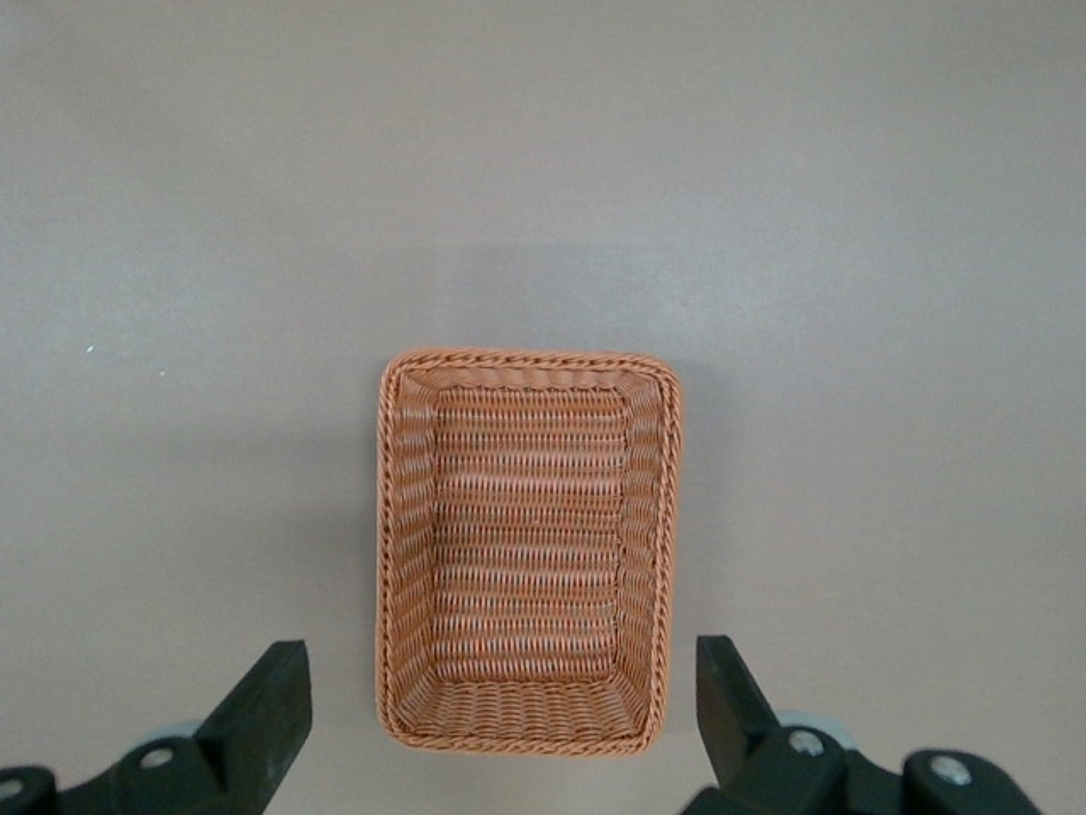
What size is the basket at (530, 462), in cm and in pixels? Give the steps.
Physical size: about 33.7 cm
Edge pixels: (520, 753), (531, 353)
Size in the image = sqrt((531 - 520)^2 + (753 - 353)^2) = 400 px
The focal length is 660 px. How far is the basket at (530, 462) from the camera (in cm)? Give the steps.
Depth = focal length * physical size / size in the image = 660 * 33.7 / 400 = 55.6 cm
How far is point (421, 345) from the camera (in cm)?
58.4
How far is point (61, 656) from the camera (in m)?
0.615
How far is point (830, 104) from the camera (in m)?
0.555
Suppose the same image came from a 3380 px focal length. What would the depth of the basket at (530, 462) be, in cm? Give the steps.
Depth = focal length * physical size / size in the image = 3380 * 33.7 / 400 = 284.8 cm
